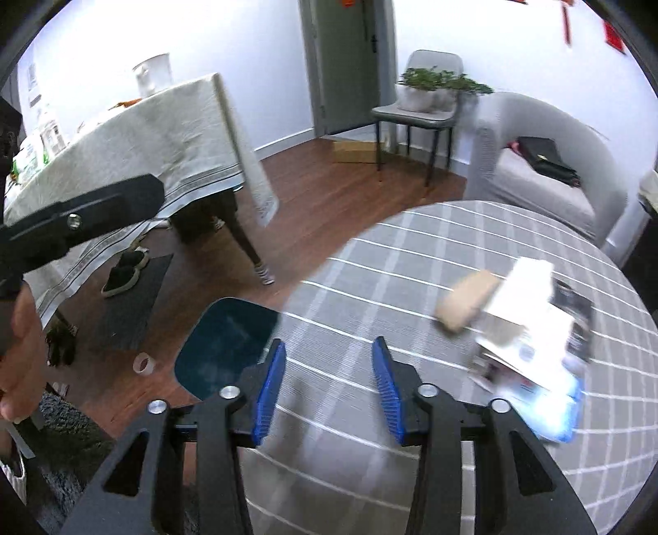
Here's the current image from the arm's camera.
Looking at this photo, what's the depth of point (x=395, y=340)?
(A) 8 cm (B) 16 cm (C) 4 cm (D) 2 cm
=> (B) 16 cm
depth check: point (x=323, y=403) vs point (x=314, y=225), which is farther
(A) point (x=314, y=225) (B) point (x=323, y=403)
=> (A) point (x=314, y=225)
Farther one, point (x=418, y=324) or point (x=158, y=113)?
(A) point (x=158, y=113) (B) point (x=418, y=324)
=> (A) point (x=158, y=113)
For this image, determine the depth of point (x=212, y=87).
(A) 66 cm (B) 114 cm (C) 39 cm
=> (C) 39 cm
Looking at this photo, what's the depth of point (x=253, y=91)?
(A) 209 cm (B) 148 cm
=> (B) 148 cm
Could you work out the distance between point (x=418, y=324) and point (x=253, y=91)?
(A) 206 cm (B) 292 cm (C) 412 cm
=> (A) 206 cm
